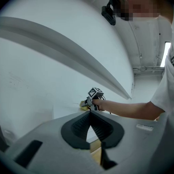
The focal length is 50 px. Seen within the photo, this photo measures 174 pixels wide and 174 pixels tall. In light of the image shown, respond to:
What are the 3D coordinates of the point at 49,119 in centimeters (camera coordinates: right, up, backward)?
(-36.3, -31.9, -38.7)

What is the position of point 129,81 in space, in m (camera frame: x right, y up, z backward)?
(1.543, 0.214, -1.507)

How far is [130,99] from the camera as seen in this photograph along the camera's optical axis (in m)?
2.273

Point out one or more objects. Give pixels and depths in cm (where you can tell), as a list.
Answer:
- cloth (83, 108): 39.0 cm
- point (90, 116)

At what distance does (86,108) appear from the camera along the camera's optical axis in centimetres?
38.0

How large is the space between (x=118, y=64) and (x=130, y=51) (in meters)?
1.429

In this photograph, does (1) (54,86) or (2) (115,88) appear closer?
(1) (54,86)

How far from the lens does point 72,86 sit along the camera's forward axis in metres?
0.532

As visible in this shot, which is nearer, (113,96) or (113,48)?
(113,48)

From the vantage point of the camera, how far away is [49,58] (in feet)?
1.247

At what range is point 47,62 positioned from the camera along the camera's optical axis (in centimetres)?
37.2

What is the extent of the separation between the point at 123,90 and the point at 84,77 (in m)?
1.262

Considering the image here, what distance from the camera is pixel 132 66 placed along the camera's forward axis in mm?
1942

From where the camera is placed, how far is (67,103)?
0.502m

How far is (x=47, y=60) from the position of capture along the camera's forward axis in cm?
37.1

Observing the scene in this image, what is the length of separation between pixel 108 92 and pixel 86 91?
51.5 cm

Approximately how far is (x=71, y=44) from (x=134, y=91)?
339.4 centimetres

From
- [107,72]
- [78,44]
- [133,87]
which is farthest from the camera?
[133,87]
